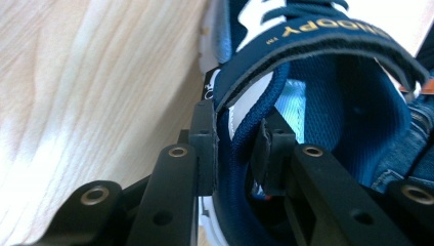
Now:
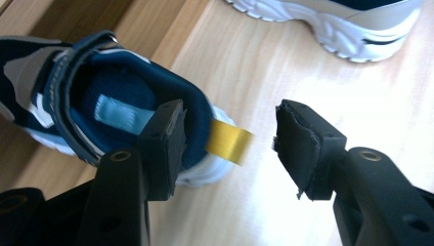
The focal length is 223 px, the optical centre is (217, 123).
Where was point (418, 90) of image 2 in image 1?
out of view
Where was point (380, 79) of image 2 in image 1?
out of view
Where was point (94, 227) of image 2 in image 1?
on the gripper
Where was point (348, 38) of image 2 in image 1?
out of view
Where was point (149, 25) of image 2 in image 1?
out of view
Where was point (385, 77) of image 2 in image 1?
out of view
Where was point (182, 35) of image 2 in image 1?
out of view
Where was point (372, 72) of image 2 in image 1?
out of view
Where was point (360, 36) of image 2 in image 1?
out of view
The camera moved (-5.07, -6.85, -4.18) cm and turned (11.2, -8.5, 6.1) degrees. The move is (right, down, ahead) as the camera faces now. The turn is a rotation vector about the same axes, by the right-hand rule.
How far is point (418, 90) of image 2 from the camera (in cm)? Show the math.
Same point in image 1: out of view, so can't triangulate
Estimated depth ≈ 23.0 cm
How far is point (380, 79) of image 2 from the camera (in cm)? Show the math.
Same point in image 1: out of view, so can't triangulate
Estimated depth ≈ 23.3 cm
